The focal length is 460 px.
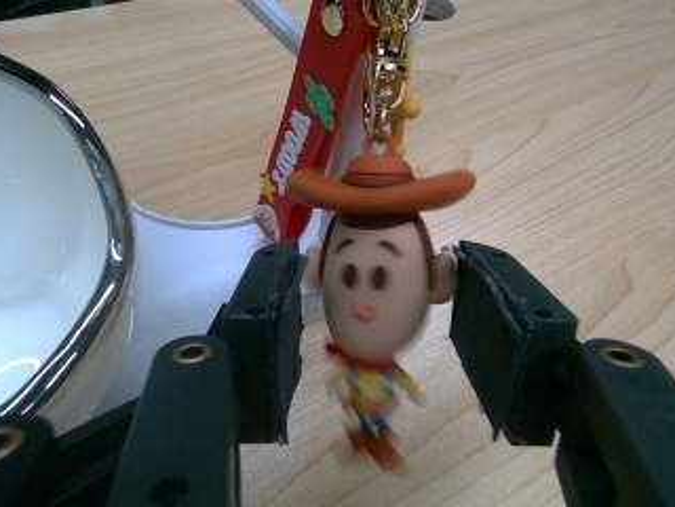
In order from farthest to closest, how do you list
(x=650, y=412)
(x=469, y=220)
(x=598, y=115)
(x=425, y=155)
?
(x=598, y=115) > (x=425, y=155) > (x=469, y=220) > (x=650, y=412)

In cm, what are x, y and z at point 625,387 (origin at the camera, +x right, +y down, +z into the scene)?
(3.8, 1.8, 6.1)

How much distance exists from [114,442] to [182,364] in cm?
1.4

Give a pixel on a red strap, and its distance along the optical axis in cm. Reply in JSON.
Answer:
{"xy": [302, 117], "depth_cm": 12.1}

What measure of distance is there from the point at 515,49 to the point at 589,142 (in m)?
0.103

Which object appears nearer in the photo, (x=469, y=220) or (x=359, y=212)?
(x=359, y=212)

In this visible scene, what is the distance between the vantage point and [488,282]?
0.285 feet

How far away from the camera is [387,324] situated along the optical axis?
0.090 m

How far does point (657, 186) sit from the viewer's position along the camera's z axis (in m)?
0.253

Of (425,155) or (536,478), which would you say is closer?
(536,478)

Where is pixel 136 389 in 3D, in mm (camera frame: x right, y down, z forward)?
(-62, 42, 140)

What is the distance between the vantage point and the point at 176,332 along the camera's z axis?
160 millimetres

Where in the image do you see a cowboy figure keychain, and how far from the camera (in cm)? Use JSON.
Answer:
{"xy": [376, 286], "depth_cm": 9.0}

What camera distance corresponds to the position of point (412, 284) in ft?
0.301

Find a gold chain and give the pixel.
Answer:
(389, 51)

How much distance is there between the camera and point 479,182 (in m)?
0.242

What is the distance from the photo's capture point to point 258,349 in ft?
0.245

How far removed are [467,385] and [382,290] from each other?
101mm

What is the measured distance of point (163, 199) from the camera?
0.214 metres
